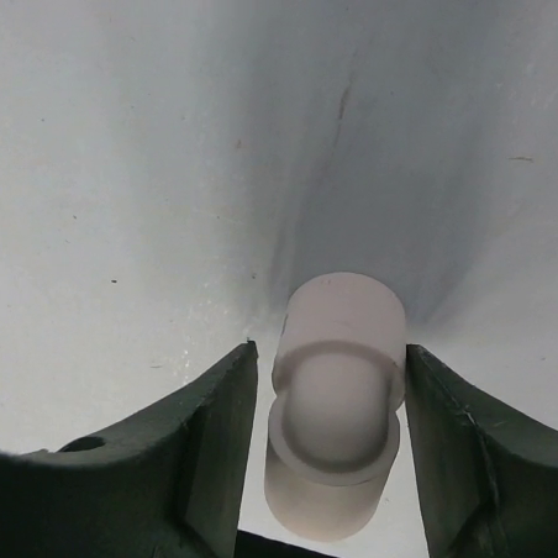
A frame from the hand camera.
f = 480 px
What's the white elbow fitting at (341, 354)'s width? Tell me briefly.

Measured across, the white elbow fitting at (341, 354) comes to 3.1 cm.

